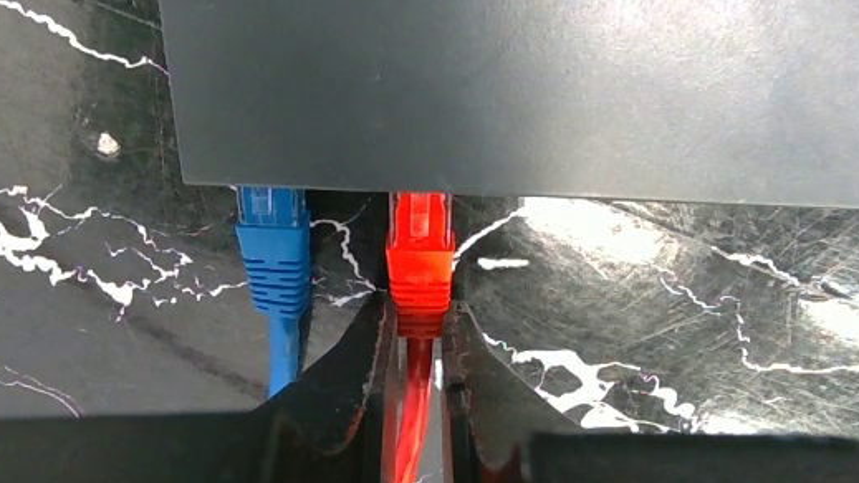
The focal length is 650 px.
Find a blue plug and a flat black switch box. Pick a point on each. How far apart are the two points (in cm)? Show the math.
Blue plug: at (272, 239), depth ≈ 12.6 cm
Flat black switch box: at (560, 9), depth ≈ 9.8 cm
Gap in the image plane ≈ 6.2 cm
Depth gap = 12.6 − 9.8 = 2.8 cm
Distance = √(gap in the image plane² + depth gap²) = √(6.2² + 2.8²) = 6.8 cm
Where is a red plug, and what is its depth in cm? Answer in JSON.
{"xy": [421, 248], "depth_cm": 12.7}
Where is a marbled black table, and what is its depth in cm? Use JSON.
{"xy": [32, 157], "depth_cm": 13.7}
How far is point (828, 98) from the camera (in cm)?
10.4
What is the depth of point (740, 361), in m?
0.159
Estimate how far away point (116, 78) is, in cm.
12.9
